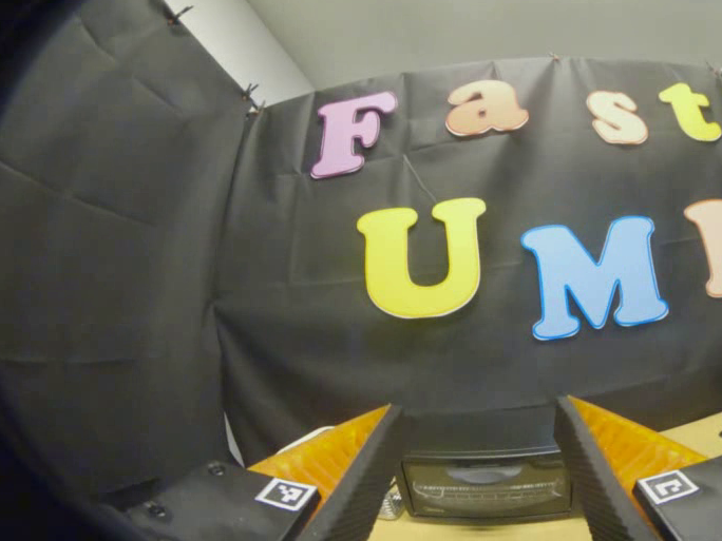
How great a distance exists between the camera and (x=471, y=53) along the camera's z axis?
2.226 metres

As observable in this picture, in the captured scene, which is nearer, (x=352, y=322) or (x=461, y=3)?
(x=352, y=322)

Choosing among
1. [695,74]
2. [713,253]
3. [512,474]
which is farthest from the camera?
[695,74]

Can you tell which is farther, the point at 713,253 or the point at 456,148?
the point at 456,148

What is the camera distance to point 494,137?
0.919 metres

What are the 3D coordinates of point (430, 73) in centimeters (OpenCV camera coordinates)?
(21.9, -91.6, 114.9)

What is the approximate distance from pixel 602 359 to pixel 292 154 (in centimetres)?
127.5

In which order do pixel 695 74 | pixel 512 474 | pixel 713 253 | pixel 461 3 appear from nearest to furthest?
1. pixel 512 474
2. pixel 713 253
3. pixel 695 74
4. pixel 461 3

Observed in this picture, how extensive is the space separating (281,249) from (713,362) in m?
1.325

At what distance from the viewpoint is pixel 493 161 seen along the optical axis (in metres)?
0.891

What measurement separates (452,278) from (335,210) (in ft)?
1.480

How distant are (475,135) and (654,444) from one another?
1078 mm

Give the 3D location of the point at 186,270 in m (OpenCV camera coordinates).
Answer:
(-0.555, 0.008, 0.956)

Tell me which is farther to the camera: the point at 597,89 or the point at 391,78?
the point at 391,78

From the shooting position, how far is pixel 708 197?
1.879 feet

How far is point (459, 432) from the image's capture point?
0.575m

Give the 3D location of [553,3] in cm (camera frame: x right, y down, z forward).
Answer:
(119.9, -232.1, 145.5)

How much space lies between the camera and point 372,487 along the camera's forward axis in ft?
0.321

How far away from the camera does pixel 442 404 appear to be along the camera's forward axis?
0.779 m

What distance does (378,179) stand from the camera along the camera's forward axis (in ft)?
3.385

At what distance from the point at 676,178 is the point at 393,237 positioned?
893 mm

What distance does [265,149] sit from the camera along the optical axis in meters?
1.289

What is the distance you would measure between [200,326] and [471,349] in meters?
0.786
